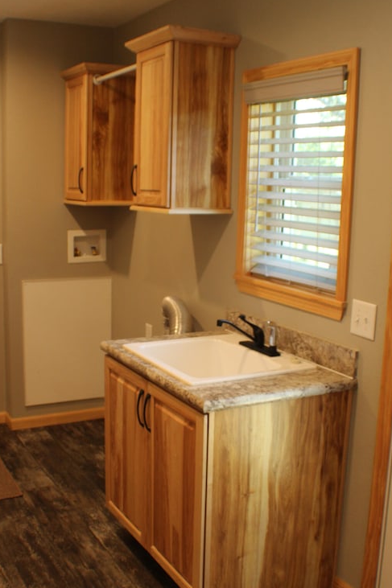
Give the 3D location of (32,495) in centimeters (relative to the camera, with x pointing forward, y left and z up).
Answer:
(366, 84, -104)

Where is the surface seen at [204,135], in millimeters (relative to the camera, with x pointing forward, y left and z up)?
(3289, -36, 719)

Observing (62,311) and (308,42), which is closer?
(308,42)

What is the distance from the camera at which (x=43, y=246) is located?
4606 millimetres

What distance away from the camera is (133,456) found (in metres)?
2.96

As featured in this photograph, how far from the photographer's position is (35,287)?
15.2ft

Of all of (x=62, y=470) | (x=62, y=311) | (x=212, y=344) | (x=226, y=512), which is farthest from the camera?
(x=62, y=311)

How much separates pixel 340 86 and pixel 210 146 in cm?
82

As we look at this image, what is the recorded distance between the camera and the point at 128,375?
2.93m

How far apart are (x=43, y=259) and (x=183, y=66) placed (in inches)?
73.7

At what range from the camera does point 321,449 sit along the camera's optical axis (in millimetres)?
2660

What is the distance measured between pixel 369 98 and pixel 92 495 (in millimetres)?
2361

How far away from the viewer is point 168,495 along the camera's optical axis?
2678 mm

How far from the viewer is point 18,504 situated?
356 centimetres

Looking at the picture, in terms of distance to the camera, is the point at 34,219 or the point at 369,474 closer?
the point at 369,474

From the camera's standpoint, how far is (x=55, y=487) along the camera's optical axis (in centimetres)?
378

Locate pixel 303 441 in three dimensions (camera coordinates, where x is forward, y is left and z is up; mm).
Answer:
(2613, -391, -538)

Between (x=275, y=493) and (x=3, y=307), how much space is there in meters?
2.67

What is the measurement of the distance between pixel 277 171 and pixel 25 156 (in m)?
2.01

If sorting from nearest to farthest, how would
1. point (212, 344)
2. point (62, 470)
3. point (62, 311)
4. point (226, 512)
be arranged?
point (226, 512) < point (212, 344) < point (62, 470) < point (62, 311)

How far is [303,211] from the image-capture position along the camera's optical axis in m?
2.96

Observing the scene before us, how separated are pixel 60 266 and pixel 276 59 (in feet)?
7.25
